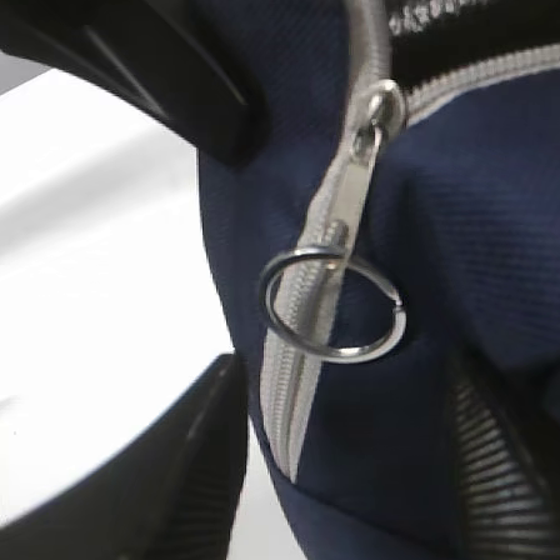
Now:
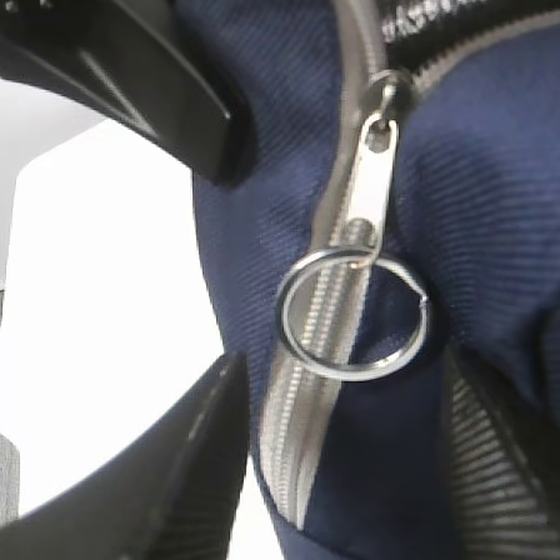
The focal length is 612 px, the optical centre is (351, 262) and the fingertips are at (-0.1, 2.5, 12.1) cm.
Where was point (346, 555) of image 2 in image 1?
[336, 507]
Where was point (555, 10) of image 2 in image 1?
out of view
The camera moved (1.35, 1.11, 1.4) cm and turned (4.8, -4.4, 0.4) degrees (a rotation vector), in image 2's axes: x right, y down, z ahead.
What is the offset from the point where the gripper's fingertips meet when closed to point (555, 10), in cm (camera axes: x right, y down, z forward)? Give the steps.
Same point in image 1: out of view, so can't triangulate
Depth ≈ 10.5 cm
Right of the camera = (x - centre x) * depth / focal length = (555 - 351) * 10.5 / 612 = 3.5 cm
Down from the camera = (y - centre y) * depth / focal length = (10 - 262) * 10.5 / 612 = -4.3 cm
From the fingertips = (right, down, depth) - fingertips = (3.5, -4.3, 10.5) - (-0.1, 2.5, 12.1) = (3.6, -6.8, -1.6) cm
Would the fingertips close on that exact spot? no
